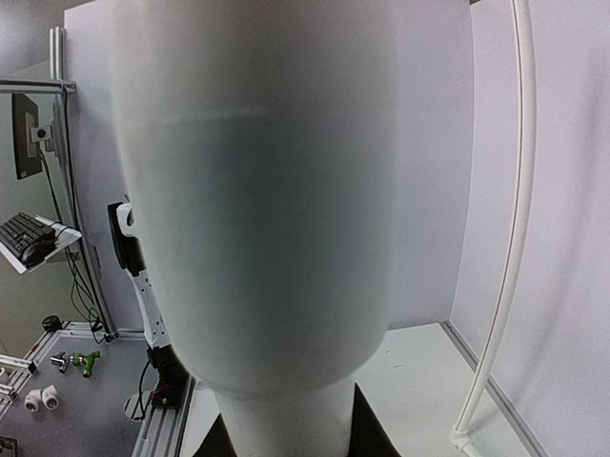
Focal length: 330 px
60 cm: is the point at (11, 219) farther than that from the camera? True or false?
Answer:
True.
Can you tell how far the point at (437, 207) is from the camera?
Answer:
Somewhere near 83.7 cm.
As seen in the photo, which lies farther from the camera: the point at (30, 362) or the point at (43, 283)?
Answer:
The point at (43, 283) sits farther back.
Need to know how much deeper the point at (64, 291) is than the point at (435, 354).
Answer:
The gap is 22.7 cm.
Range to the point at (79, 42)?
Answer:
61.2 cm from the camera.
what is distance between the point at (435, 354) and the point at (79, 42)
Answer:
Roughly 124.6 cm in a straight line.
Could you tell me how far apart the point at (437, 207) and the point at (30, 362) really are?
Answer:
~124.2 cm
